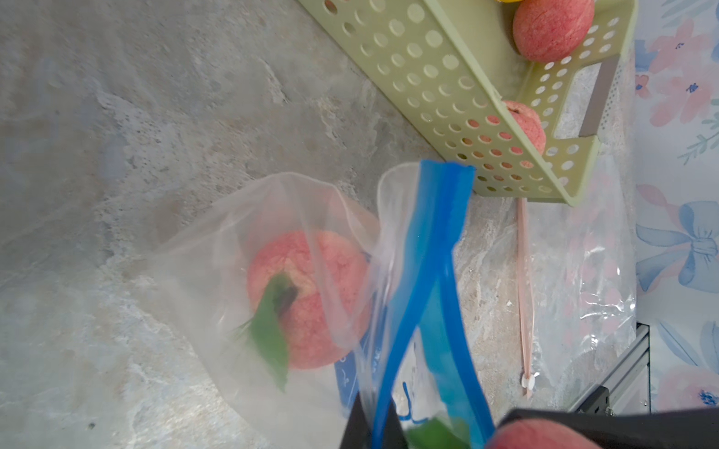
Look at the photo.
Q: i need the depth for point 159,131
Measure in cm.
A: Approx. 15.8cm.
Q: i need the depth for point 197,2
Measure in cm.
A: Approx. 16.3cm.
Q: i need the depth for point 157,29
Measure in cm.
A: Approx. 15.6cm.
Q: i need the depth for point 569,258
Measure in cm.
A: Approx. 37.6cm.
